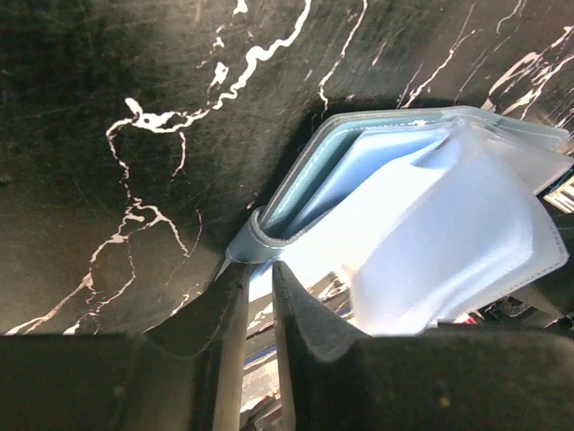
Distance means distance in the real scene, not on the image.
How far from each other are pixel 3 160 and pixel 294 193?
7.3cm

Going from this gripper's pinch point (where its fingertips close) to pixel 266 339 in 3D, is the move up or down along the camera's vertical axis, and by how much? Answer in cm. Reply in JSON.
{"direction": "down", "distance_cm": 8.6}

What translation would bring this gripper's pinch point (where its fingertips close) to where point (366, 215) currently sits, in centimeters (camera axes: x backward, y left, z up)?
(0.0, -4.1, 1.9)

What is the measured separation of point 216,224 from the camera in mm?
121

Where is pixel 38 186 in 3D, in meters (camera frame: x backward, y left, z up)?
(-0.071, 0.048, 0.006)

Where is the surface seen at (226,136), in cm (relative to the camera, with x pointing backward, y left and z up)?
(-9.0, 1.4, 1.9)

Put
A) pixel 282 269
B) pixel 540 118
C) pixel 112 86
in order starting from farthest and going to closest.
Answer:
pixel 540 118 → pixel 282 269 → pixel 112 86

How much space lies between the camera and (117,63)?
0.200ft

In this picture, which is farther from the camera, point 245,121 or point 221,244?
point 221,244

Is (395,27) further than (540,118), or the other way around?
(540,118)

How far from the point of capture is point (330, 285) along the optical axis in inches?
10.92

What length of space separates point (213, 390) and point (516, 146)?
0.478 ft

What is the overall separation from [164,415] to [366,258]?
135mm

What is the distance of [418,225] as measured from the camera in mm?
156

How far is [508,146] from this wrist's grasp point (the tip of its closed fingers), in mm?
106

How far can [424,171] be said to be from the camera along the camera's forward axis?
0.148 metres

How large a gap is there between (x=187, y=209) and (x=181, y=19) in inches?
2.14

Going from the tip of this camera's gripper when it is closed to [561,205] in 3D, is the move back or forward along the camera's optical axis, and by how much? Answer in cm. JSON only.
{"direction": "forward", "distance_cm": 32.1}

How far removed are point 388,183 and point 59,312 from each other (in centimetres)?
11.4

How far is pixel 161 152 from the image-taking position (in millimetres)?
83

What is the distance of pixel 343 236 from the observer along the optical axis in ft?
0.501

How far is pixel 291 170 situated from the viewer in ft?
0.360

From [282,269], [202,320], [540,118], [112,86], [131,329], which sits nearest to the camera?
[112,86]

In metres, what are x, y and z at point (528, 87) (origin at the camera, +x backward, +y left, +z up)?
(-0.176, -0.106, 0.056)

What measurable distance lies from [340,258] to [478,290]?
5.5 centimetres

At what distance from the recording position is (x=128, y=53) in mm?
61
